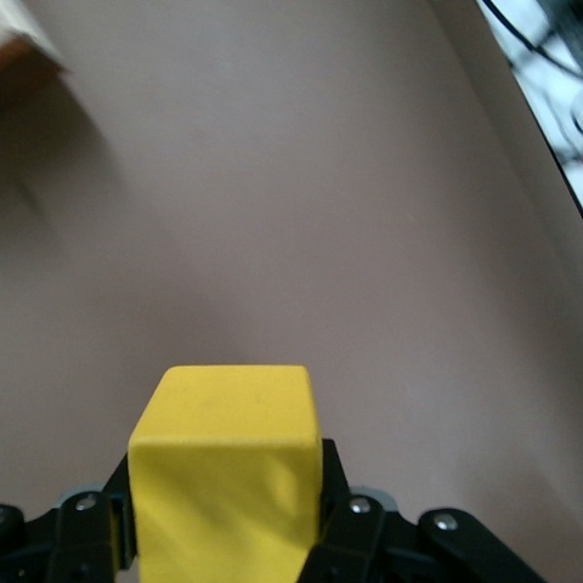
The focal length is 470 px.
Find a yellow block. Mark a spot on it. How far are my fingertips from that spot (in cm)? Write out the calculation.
Where the fingertips would meet: pixel (238, 464), depth ≈ 16.4 cm
Yellow block: pixel (226, 452), depth ≈ 12.0 cm
Forward = object depth − fingertip depth = 12.0 − 16.4 = -4.4 cm
Right of the fingertips ≈ 0.0 cm
Down from the fingertips ≈ -1.9 cm
Total distance = √(forward² + right² + down²) = √((-4.4)² + 0.0² + (-1.9)²) = 4.8 cm
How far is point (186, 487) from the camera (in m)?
0.122
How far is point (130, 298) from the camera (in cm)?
48.9
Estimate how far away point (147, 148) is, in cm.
46.8
